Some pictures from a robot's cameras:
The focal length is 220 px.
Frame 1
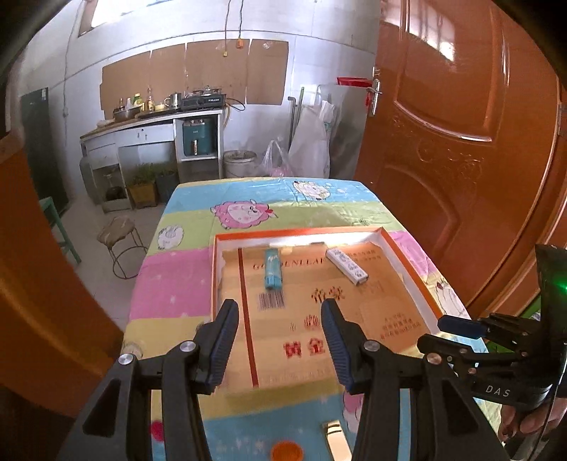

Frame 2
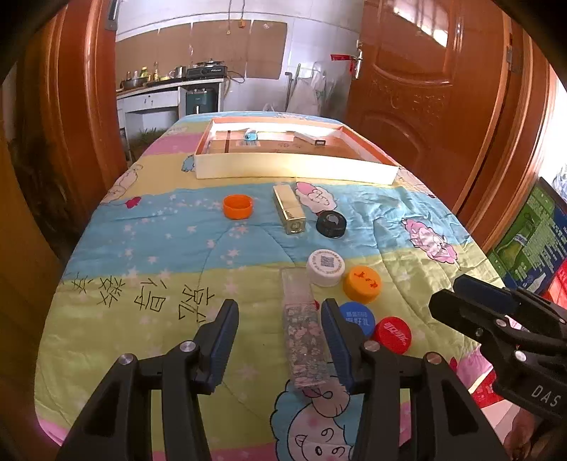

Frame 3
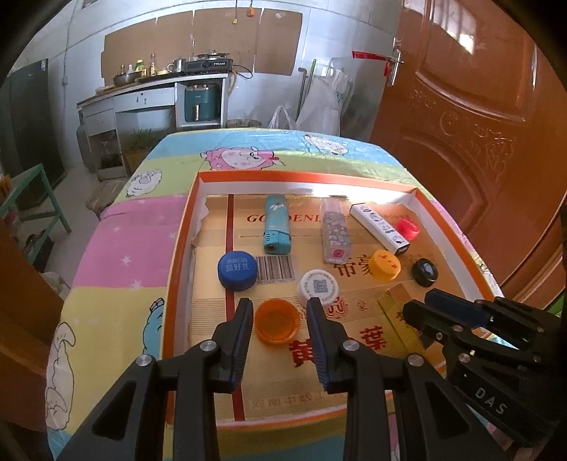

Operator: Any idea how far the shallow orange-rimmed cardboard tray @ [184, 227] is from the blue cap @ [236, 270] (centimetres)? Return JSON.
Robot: {"value_cm": 6}
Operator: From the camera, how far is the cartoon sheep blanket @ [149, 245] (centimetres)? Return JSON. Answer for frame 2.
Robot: {"value_cm": 17}
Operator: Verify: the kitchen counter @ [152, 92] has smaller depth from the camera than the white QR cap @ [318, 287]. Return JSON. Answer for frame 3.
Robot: {"value": false}
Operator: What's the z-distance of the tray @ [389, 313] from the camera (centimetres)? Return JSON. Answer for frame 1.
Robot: {"value_cm": 27}
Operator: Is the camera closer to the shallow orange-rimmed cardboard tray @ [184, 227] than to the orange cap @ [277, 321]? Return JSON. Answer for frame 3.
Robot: {"value": false}
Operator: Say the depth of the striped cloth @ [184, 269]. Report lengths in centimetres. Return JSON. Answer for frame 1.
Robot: {"value_cm": 31}
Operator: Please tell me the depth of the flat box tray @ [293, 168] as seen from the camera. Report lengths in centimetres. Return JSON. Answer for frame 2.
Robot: {"value_cm": 27}
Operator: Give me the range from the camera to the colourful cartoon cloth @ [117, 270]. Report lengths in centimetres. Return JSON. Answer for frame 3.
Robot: {"value_cm": 15}
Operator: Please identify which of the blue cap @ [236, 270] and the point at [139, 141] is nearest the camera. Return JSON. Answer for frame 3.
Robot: {"value": "blue cap @ [236, 270]"}
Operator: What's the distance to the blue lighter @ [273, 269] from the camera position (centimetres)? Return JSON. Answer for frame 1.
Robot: {"value_cm": 30}
